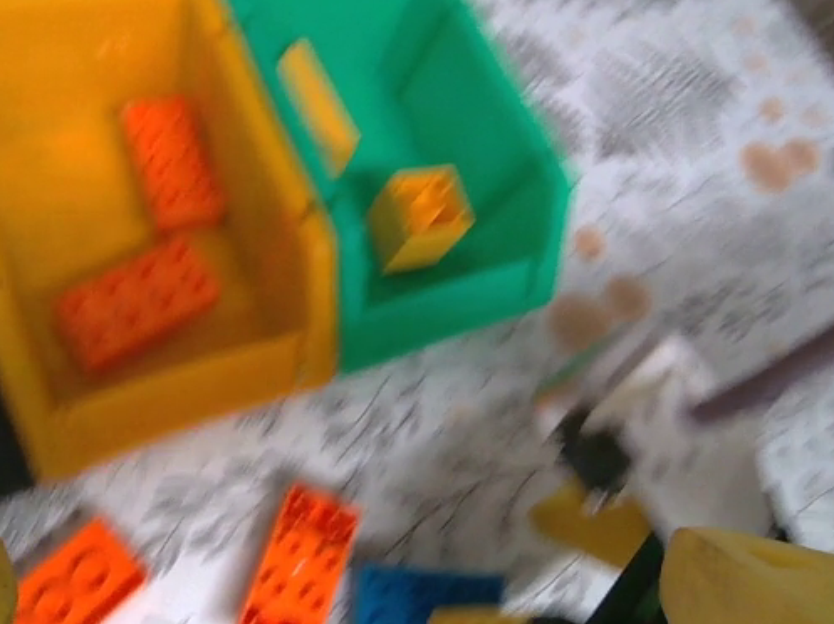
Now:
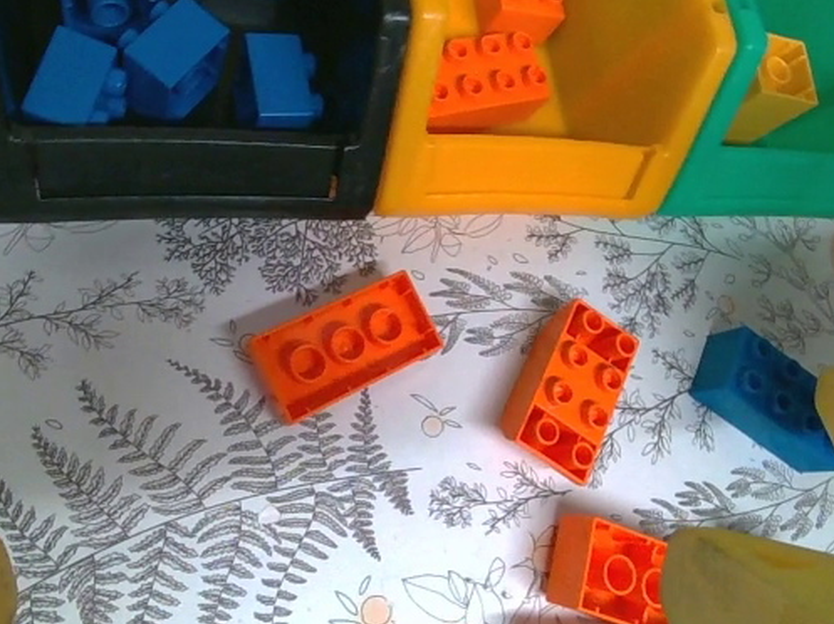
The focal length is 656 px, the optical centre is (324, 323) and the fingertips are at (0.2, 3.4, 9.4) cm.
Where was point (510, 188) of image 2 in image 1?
[171, 415]
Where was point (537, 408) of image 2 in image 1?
[254, 607]
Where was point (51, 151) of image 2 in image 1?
out of view
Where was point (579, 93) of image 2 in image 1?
[252, 273]
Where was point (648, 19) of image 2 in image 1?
[269, 218]
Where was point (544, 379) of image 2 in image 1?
[259, 576]
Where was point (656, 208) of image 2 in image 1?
[334, 375]
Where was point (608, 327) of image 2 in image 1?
[316, 508]
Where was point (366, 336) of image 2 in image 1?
[73, 591]
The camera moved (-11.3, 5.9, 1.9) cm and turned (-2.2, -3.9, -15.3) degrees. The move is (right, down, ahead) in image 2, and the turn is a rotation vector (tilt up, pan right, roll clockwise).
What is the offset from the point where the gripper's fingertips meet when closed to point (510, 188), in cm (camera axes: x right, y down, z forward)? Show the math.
In image 1: (171, 415)
Lens distortion: small
Corrected for the turn = (171, 415) rotated by (2.2, 3.9, 15.3) degrees = (202, 352)
Shift in x = 202 - 510 = -308 px
Pixels from centre = 202 - 324 = -122 px
Depth = (focal length × move right - pixels from centre × move ahead) / shift = (656 × (-11.3) - (-122) × 1.9) / (-308) = (-7412.8 - (-231.8)) / (-308) = -7181 / (-308) = 23.3 cm
Right of the camera = (x - centre x) × depth / focal length = (510 - 324) × 23.3 / 656 = 6.6 cm
Down from the camera = (y - centre y) × depth / focal length = (188 - 323) × 23.3 / 656 = -4.8 cm
Offset = (right, down, depth) - fingertips = (6.6, -4.8, 23.3) - (0.2, 3.4, 9.4) = (6.4, -8.2, 13.9) cm
Is that point where the fingertips would close? no
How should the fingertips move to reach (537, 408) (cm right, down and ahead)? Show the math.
In image 1: (254, 607)
Lens distortion: small
Corrected for the turn = (254, 607) rotated by (2.2, 3.9, 15.3) degrees = (232, 554)
Shift in x = 232 - 537 = -305 px
Pixels from centre = 232 - 324 = -92 px
Depth = (focal length × move right - pixels from centre × move ahead) / shift = (656 × (-11.3) - (-92) × 1.9) / (-305) = (-7412.8 - (-174.8)) / (-305) = -7238 / (-305) = 23.7 cm
Right of the camera = (x - centre x) × depth / focal length = (537 - 324) × 23.7 / 656 = 7.7 cm
Down from the camera = (y - centre y) × depth / focal length = (408 - 323) × 23.7 / 656 = 3.1 cm
Offset = (right, down, depth) - fingertips = (7.7, 3.1, 23.7) - (0.2, 3.4, 9.4) = (7.5, -0.3, 14.3) cm
Is that point where the fingertips would close? no
